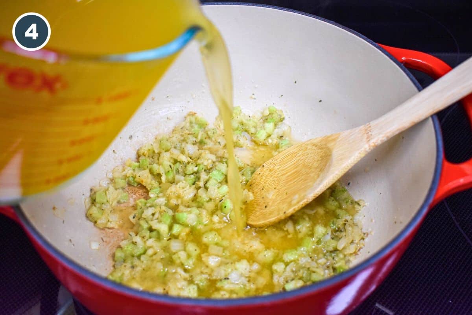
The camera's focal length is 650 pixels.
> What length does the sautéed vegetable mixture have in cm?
18.5
